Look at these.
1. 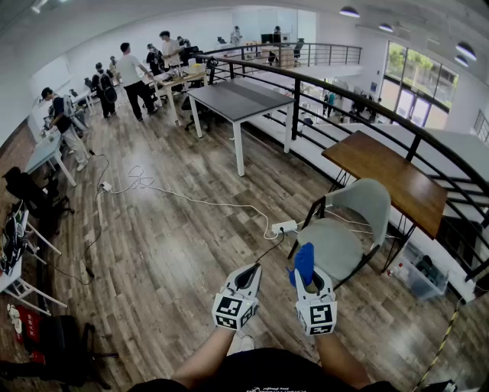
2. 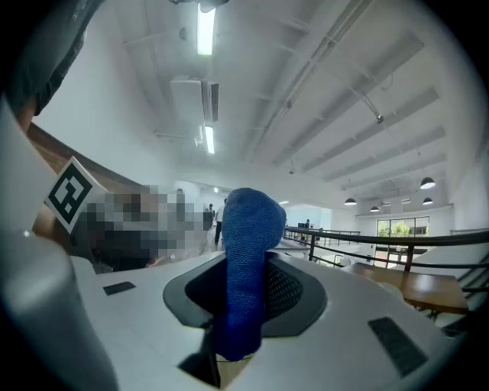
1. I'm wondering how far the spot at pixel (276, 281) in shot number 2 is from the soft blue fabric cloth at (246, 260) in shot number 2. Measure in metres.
0.03 m.
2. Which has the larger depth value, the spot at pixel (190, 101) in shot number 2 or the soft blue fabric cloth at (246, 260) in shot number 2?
The spot at pixel (190, 101) in shot number 2.
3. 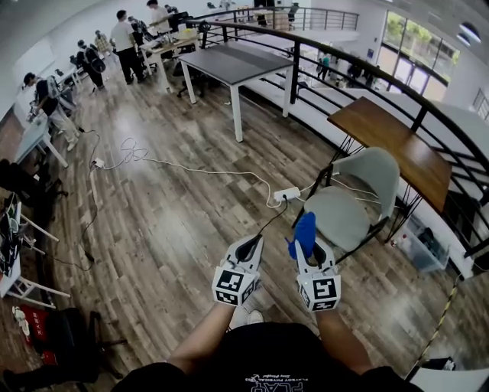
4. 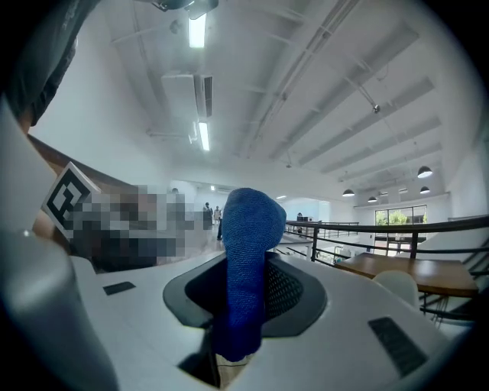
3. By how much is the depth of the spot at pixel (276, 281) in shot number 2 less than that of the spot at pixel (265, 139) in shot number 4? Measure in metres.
3.37 m.
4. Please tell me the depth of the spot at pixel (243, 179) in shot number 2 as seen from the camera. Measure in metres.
4.31 m.
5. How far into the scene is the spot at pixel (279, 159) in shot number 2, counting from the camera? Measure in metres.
4.30 m.
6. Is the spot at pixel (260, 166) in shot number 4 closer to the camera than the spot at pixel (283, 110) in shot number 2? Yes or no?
No.
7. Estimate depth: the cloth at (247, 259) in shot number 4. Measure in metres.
0.09 m.
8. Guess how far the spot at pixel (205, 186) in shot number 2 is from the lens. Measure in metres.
4.22 m.
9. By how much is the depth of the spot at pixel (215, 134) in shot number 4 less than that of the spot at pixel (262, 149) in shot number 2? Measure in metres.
0.67 m.
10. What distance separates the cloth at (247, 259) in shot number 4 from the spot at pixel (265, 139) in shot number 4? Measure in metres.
3.87 m.
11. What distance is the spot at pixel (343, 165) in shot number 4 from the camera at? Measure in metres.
3.83 m.
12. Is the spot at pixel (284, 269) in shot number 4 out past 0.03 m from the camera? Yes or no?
Yes.
